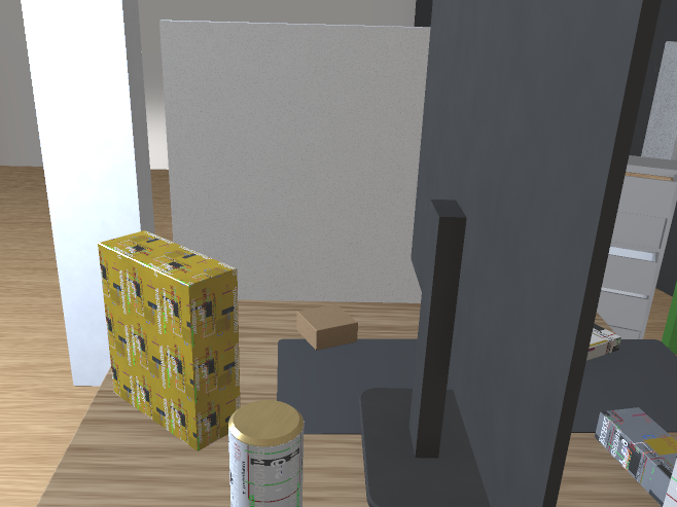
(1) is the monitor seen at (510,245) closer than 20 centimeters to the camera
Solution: no
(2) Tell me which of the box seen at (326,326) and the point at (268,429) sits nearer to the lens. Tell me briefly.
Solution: The point at (268,429) sits closer.
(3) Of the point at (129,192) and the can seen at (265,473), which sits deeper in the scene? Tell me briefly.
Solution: The point at (129,192) is farther.
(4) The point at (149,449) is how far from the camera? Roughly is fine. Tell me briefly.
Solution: Somewhere near 72 centimeters.
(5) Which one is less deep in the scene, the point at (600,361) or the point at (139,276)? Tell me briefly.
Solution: The point at (139,276) is nearer.
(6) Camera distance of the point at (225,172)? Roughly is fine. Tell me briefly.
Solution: Somewhere near 129 centimeters.
